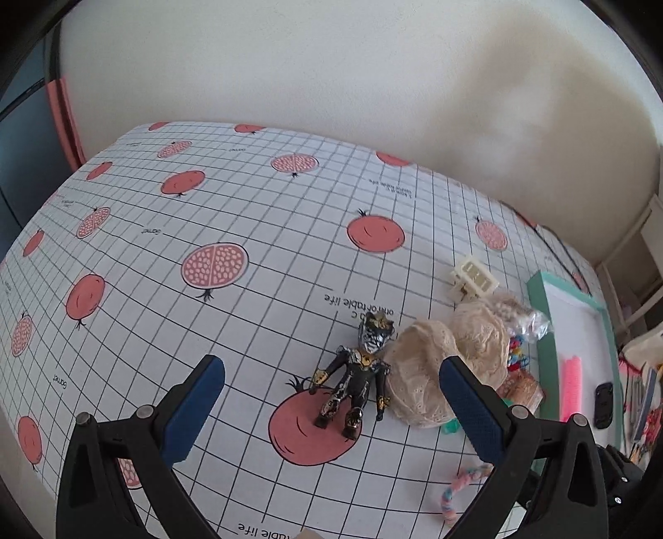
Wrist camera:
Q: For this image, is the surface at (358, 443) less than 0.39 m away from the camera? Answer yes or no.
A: yes
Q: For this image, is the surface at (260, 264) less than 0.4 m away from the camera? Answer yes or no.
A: yes
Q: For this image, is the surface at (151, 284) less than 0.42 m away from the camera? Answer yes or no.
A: yes
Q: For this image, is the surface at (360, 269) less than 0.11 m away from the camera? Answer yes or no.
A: no
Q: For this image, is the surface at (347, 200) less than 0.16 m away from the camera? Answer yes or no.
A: no
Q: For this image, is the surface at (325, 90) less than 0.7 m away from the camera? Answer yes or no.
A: yes
